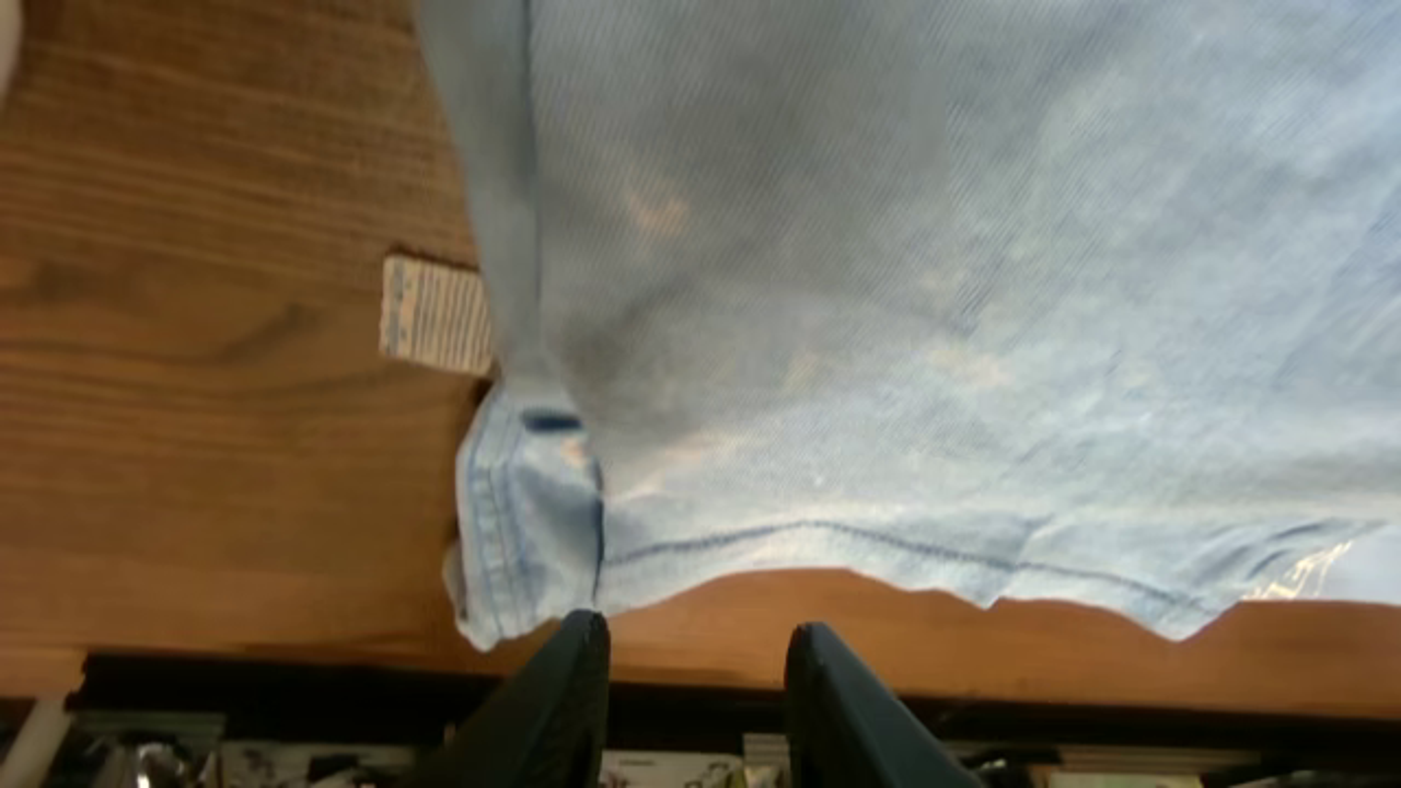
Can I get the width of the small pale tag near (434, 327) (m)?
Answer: Close to 0.020 m.
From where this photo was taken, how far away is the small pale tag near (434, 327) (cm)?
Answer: 13.6 cm.
